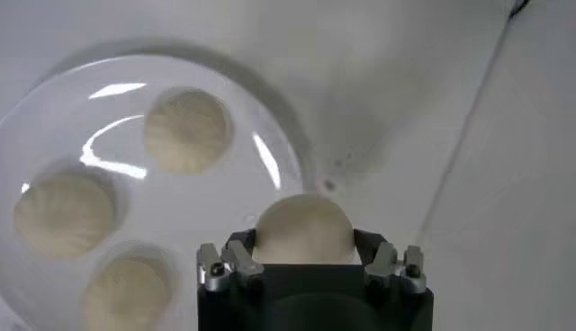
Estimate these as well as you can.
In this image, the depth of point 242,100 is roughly 35 cm.
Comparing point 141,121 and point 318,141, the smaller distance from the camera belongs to point 141,121.
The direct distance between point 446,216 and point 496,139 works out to 12 cm.
